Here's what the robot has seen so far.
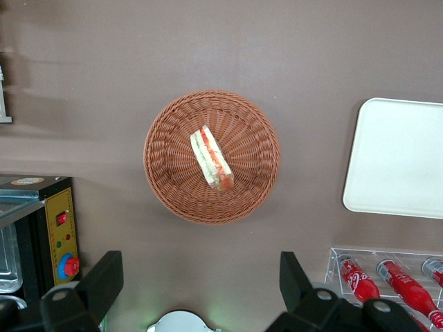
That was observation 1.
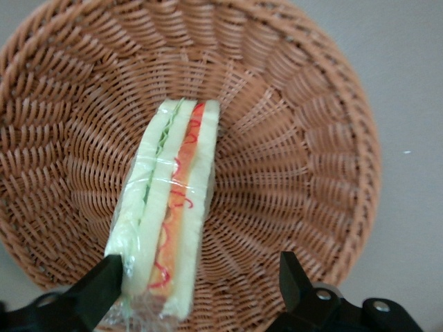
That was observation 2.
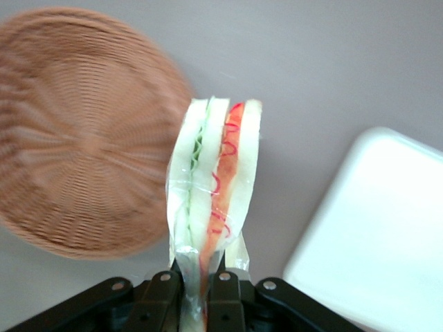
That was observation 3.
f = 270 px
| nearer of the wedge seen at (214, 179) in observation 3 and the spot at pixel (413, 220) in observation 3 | The wedge seen at (214, 179) in observation 3 |
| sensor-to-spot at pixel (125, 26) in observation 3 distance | 276 mm |
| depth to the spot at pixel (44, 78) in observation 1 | 605 mm |
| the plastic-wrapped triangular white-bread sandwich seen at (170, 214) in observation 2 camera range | 150 mm |
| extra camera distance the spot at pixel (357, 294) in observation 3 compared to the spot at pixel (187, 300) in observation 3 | 276 mm |
